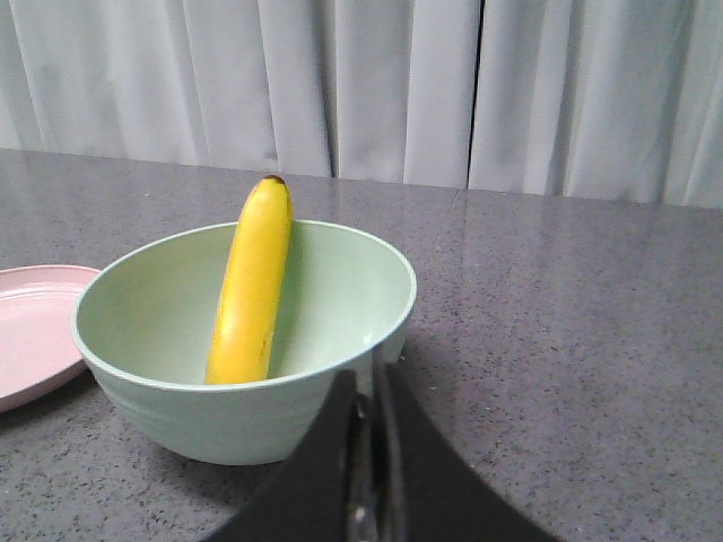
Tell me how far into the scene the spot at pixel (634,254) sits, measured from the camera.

It's about 570 millimeters away.

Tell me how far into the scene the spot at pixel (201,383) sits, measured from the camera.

It's about 381 millimeters away.

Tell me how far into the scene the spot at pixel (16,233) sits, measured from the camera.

It's about 654 millimeters away.

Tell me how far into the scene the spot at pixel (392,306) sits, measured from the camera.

It's about 358 millimeters away.

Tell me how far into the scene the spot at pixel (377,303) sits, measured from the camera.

It's about 381 millimeters away.

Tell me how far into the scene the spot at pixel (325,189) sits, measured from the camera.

It's about 773 millimeters away.

